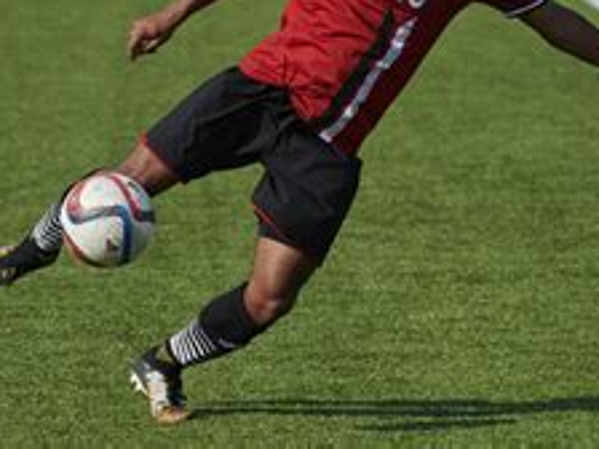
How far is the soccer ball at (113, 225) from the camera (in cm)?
1497.7
